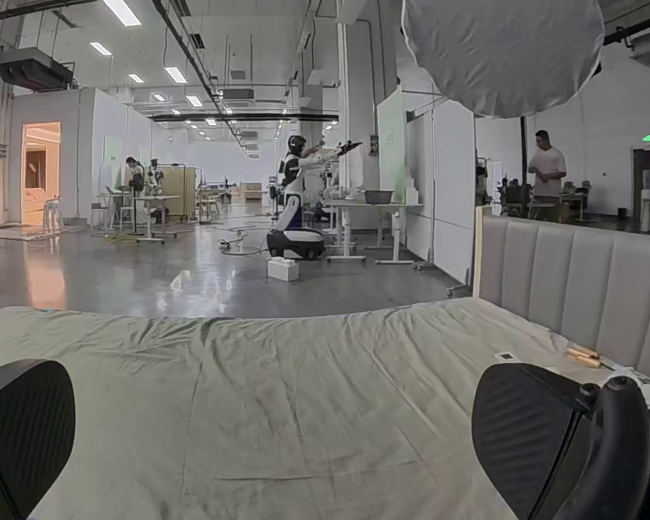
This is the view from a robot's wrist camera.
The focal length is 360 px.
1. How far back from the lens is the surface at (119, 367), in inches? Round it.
About 32 inches
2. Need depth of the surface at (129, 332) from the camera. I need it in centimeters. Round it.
About 103 centimeters
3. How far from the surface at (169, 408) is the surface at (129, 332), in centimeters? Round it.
About 46 centimeters
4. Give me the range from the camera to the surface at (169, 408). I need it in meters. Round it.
About 0.70 meters
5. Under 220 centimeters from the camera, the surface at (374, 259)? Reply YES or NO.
NO
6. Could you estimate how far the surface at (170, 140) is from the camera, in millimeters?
About 7071 millimeters
